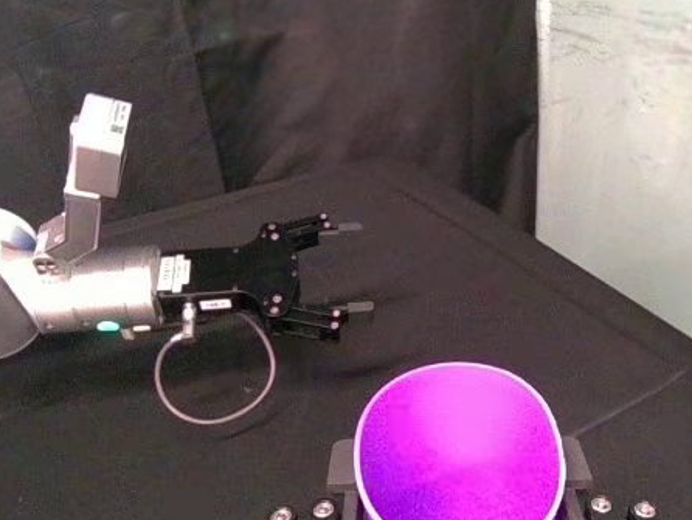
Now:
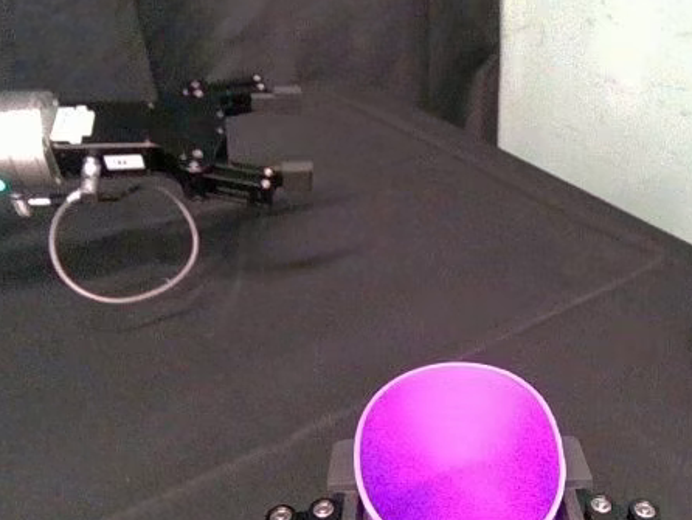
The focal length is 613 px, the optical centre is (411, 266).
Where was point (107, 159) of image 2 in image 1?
[202, 302]
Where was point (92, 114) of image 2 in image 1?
[189, 262]
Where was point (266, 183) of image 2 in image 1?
[334, 325]
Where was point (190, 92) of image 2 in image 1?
[267, 235]
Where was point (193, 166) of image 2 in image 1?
[273, 311]
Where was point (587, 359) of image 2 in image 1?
[615, 478]
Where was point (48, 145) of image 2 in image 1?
[155, 294]
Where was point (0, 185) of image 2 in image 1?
[116, 326]
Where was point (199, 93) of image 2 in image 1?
[275, 236]
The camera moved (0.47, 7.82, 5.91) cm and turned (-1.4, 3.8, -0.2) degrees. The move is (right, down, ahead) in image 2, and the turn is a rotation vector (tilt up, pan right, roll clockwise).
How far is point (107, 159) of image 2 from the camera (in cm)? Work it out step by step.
Same point in image 1: (202, 302)
Lens distortion: small
With the camera's turn undone = (202, 302) rotated by (1.4, -3.8, 0.2) degrees = (156, 287)
Parallax in y = 287 - 159 = 128 px
Pixels from centre = 287 - 266 = 21 px
Depth = (focal length × move down - pixels from centre × move ahead) / parallax = (613 × 7.82 - 21 × 5.91) / 128 = (4793.66 - 124.11) / 128 = 4669.55 / 128 = 36.5 cm
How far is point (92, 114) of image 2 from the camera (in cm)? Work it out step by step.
Same point in image 1: (189, 262)
Lens distortion: small
With the camera's turn undone = (189, 262) rotated by (1.4, -3.8, 0.2) degrees = (142, 246)
Parallax in y = 246 - 114 = 132 px
Pixels from centre = 246 - 266 = -20 px
Depth = (focal length × move down - pixels from centre × move ahead) / parallax = (613 × 7.82 - (-20) × 5.91) / 132 = (4793.66 - (-118.2)) / 132 = 4911.86 / 132 = 37.2 cm
